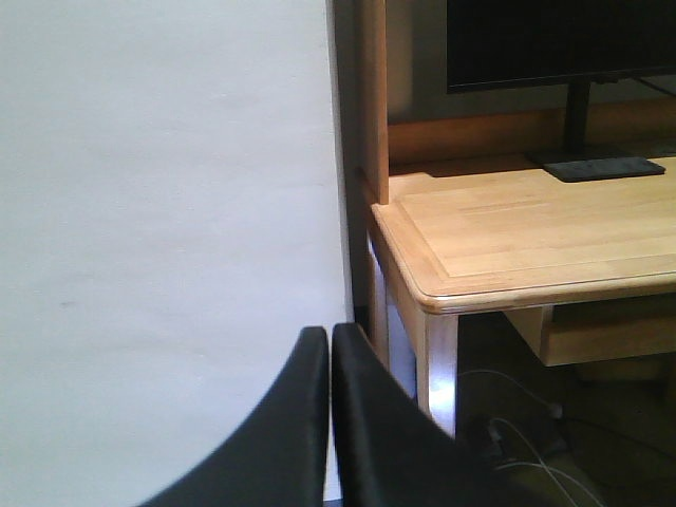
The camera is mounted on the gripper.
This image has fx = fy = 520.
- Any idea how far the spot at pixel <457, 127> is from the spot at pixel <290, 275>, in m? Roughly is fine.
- 0.44 metres
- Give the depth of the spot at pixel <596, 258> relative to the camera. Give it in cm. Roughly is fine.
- 61 centimetres
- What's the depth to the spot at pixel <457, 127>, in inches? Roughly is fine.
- 40 inches
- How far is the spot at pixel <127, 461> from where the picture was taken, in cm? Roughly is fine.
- 98 centimetres
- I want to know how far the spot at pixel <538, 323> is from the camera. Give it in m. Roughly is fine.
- 0.60 metres
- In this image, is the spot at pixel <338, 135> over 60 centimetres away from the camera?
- yes
